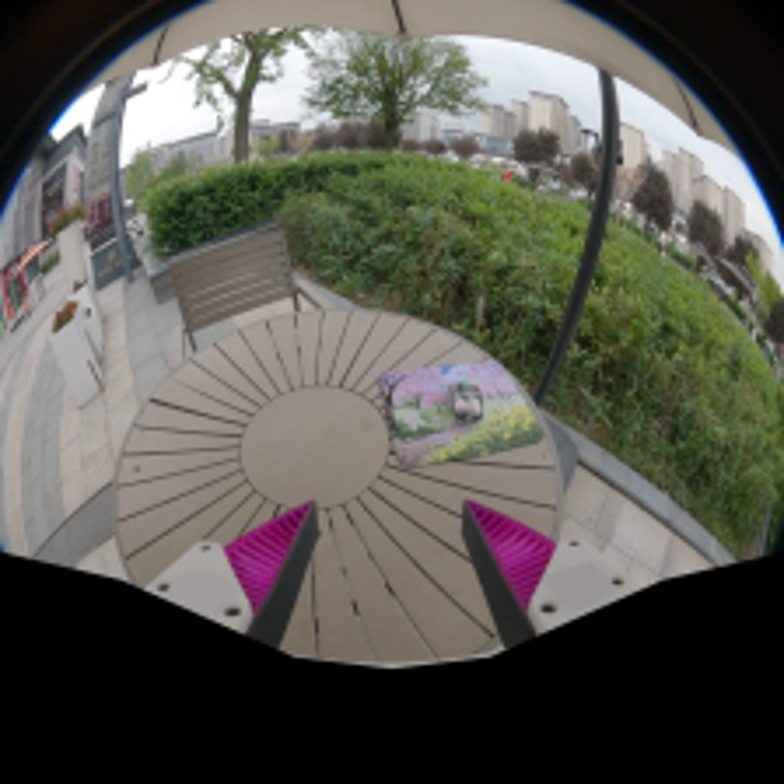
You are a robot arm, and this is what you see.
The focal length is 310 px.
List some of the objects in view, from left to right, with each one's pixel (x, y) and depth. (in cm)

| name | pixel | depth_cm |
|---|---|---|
| brown wooden chair | [246, 271] | 104.8 |
| green tree | [267, 145] | 371.4 |
| colorful floral placemat | [425, 428] | 51.2 |

